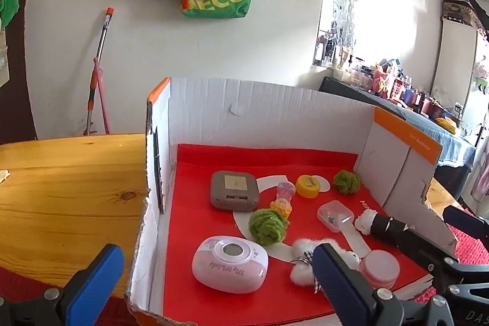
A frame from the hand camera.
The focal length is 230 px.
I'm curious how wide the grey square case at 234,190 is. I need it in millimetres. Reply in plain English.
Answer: Edge to edge, the grey square case at 234,190 spans 49 mm.
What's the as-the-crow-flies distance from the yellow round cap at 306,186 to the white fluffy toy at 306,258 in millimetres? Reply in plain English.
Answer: The 3D distance between the yellow round cap at 306,186 and the white fluffy toy at 306,258 comes to 109 mm.
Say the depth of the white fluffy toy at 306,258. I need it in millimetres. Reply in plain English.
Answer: The white fluffy toy at 306,258 is at a depth of 159 mm.
